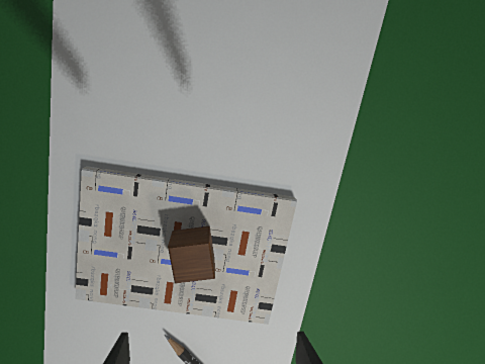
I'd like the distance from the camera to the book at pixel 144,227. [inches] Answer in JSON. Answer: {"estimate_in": 10.5}
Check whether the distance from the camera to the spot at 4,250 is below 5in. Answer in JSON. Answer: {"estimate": false}
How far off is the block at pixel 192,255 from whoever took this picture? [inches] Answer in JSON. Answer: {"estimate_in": 9.5}
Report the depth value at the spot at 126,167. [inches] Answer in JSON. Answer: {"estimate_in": 10.3}
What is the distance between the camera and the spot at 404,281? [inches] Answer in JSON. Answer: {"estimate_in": 12.4}
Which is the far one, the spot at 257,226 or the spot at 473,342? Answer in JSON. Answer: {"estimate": "spot at 473,342"}
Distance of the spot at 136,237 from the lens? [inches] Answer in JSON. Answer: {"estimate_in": 10.5}
